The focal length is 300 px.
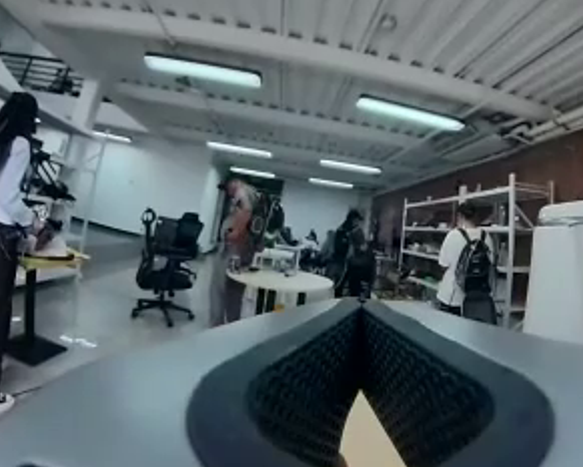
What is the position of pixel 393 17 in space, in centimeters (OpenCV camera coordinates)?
(73.7, -163.8, 182.6)

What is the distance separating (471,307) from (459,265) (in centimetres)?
36.9

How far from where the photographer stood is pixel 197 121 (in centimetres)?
520.6

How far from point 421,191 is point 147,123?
5.320 m

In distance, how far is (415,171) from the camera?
5.390 m

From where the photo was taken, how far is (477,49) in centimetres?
193.1

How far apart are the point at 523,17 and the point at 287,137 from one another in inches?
168.50

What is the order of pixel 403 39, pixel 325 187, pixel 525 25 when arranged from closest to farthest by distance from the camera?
pixel 525 25 < pixel 403 39 < pixel 325 187

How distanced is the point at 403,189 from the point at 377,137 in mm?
2107

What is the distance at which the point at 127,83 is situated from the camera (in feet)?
13.479

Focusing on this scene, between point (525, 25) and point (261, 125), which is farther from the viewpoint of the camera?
point (261, 125)

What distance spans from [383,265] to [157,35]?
5.522 m

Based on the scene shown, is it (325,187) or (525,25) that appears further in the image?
(325,187)

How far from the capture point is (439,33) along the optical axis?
1873mm

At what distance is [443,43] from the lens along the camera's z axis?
197.8 cm

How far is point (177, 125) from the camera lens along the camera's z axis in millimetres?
5351

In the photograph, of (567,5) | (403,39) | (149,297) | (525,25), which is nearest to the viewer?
(567,5)

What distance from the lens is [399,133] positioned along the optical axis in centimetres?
436.0

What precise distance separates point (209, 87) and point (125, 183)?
10.675 ft

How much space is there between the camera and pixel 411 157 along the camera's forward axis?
16.351 feet

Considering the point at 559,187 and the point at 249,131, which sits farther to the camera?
the point at 249,131

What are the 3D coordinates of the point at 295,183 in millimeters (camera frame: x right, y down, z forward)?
(66, -983, 6027)

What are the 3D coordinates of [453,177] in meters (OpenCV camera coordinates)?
(2.781, -0.882, 4.679)
